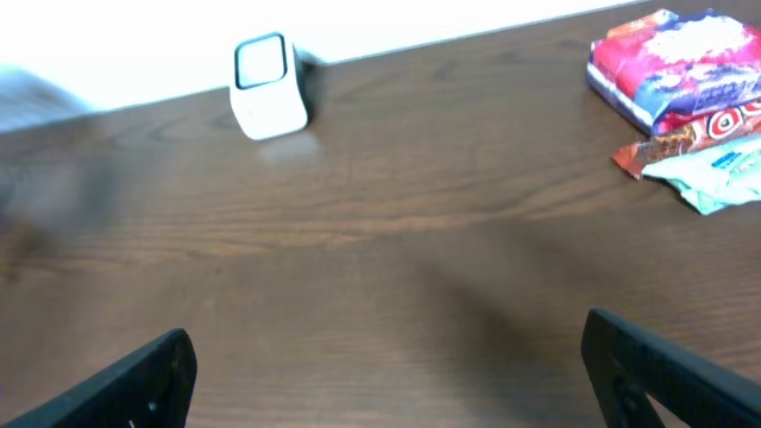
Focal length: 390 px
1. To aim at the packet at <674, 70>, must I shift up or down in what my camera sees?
up
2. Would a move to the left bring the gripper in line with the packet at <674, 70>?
no
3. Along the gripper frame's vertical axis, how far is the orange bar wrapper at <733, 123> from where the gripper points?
up 3 mm
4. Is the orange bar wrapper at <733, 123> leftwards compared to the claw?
no
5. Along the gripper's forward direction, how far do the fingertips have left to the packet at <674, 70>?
300 mm
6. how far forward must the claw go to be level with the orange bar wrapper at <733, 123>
269 mm
